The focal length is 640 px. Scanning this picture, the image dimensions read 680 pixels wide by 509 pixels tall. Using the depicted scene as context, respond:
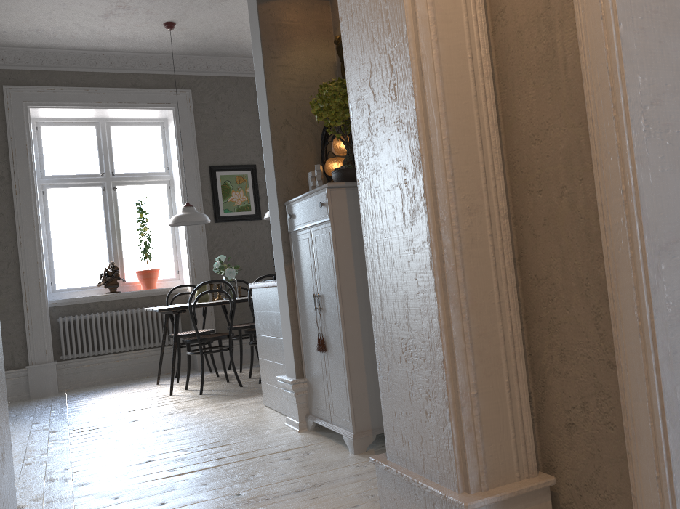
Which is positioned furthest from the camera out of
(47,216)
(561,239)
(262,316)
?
(47,216)

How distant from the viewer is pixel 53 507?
2761 millimetres

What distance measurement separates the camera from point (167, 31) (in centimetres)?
612

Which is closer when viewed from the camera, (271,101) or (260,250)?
(271,101)

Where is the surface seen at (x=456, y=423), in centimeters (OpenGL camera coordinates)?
(27, -40, -151)

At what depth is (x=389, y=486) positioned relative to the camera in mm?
1804

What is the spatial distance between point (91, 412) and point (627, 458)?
4517mm

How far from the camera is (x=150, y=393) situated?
5.61 meters

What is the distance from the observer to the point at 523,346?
5.30 ft

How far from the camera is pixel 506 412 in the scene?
5.06 ft

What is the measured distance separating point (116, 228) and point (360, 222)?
449cm

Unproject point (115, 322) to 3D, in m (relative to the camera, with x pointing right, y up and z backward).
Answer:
(-2.27, -0.68, -6.57)

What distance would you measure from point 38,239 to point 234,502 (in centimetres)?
457

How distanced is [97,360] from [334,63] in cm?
422

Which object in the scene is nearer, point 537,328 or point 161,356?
point 537,328

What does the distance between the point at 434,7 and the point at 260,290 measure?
300 cm

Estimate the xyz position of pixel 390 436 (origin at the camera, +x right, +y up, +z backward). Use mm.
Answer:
(141, -514, -1809)

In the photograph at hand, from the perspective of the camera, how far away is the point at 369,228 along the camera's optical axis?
1.82m

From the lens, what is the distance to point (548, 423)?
1.57 metres

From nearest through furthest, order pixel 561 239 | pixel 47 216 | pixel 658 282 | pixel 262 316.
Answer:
pixel 658 282
pixel 561 239
pixel 262 316
pixel 47 216

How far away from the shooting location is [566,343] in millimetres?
1489

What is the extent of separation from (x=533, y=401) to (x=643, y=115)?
29.5 inches

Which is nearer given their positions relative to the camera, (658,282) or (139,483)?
(658,282)
